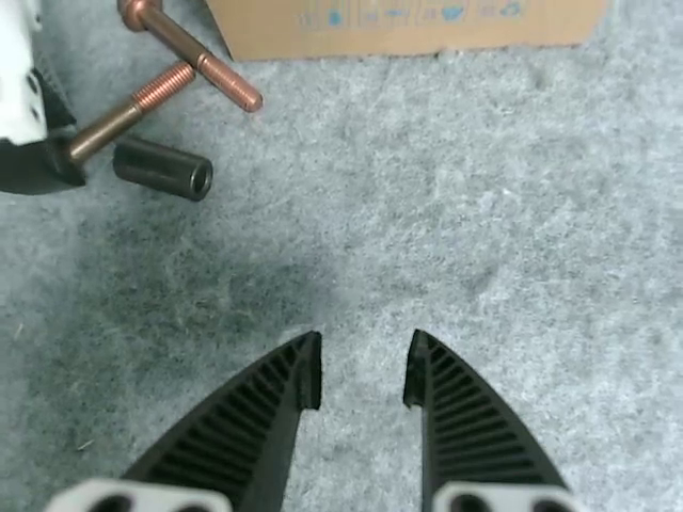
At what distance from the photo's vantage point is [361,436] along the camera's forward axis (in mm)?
177

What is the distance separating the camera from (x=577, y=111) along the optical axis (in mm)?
201

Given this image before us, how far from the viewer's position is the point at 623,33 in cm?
20.8

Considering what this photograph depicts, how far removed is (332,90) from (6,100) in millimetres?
118

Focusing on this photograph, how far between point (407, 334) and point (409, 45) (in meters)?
0.119

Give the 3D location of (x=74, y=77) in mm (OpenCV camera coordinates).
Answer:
(-123, -79, 211)

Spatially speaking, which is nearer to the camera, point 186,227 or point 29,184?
point 29,184

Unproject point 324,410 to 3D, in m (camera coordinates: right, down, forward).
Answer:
(-0.011, 0.057, 0.178)

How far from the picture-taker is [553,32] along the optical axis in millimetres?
198

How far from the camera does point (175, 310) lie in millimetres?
188

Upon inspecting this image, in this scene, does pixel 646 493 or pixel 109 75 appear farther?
pixel 109 75

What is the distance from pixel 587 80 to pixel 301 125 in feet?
0.400

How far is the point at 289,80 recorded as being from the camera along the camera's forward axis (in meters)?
0.208

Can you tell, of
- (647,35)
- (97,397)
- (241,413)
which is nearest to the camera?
(241,413)

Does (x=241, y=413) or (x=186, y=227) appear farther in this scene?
(x=186, y=227)

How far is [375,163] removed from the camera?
0.199 m

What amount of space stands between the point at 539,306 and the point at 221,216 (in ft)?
0.426

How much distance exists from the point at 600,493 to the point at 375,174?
14.4 cm

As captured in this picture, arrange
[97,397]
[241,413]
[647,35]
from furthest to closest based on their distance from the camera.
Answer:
1. [647,35]
2. [97,397]
3. [241,413]

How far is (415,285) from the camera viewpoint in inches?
7.34

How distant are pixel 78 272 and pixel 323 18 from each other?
13.8 centimetres

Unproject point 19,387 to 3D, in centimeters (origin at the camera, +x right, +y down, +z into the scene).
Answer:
(-12.8, 5.0, 18.4)

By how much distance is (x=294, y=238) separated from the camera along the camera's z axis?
193 mm
